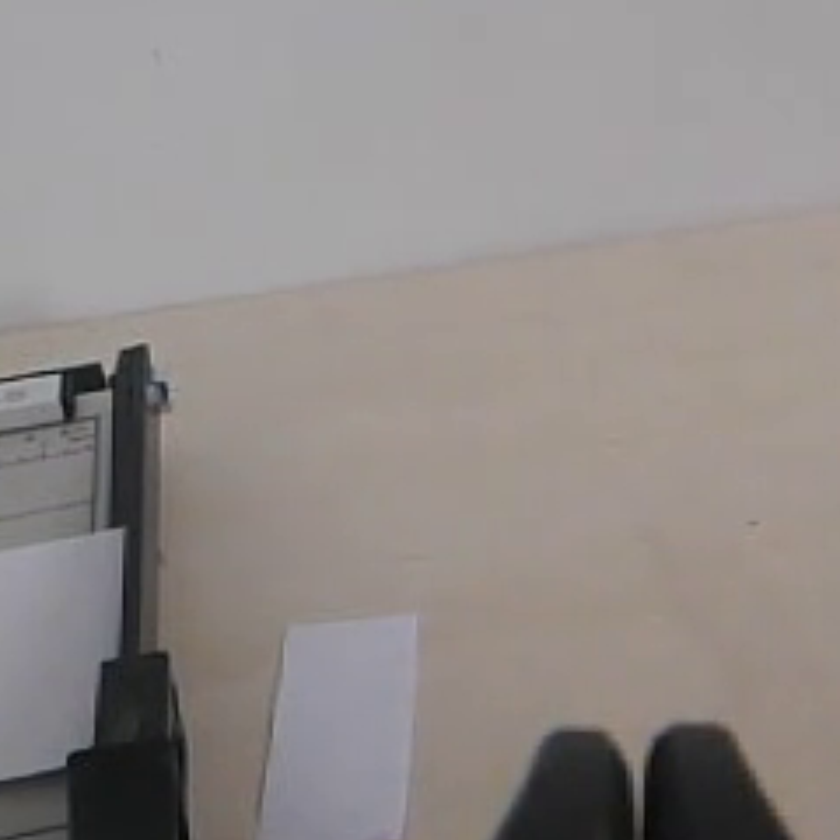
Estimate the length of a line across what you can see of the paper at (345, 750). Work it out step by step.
Real size ≈ 3.8 cm
Edge pixels: (272, 740), (410, 760)
Size in the image = sqrt((410 - 272)^2 + (760 - 740)^2) = 139 px
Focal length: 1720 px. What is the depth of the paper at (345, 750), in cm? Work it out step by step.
Distance = focal length * real size / size in the image = 1720 * 3.8 / 139 = 47.0 cm
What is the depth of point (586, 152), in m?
0.689
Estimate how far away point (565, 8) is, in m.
0.659
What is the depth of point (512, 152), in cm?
68.3
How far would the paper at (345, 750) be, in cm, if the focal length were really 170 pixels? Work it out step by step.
Distance = focal length * real size / size in the image = 170 * 3.8 / 139 = 4.6 cm
